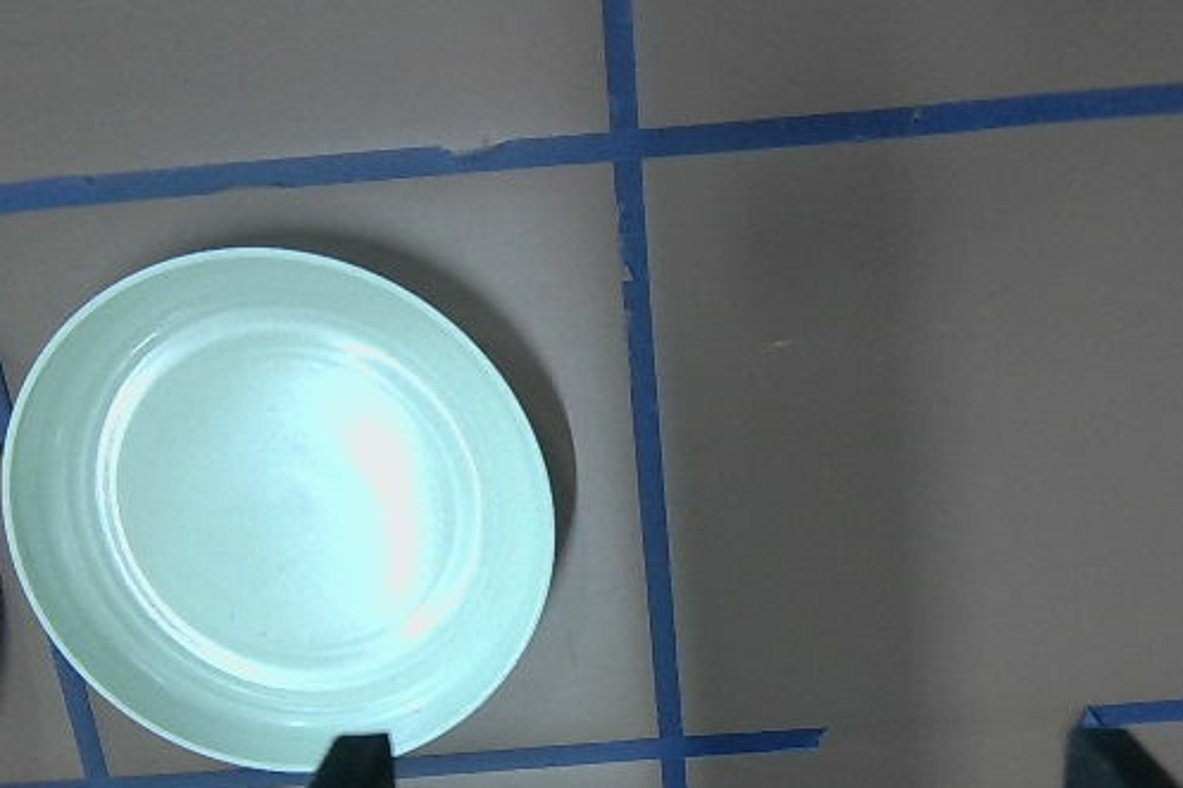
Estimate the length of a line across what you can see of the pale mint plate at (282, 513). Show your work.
Physical size ≈ 19.5 cm
Opposite edges: (14, 557), (540, 457)
Apparent size = √((540 - 14)² + (557 - 457)²) = 535 px
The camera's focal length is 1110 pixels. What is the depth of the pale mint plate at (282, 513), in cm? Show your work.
Depth = focal length × physical size / apparent size = 1110 × 19.5 / 535 = 40.5 cm
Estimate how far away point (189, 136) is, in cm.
38.3
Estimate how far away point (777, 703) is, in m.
0.45
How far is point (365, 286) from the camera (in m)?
0.38
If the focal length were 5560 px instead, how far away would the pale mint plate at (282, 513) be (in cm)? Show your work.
Depth = focal length × physical size / apparent size = 5560 × 19.5 / 535 = 202.7 cm
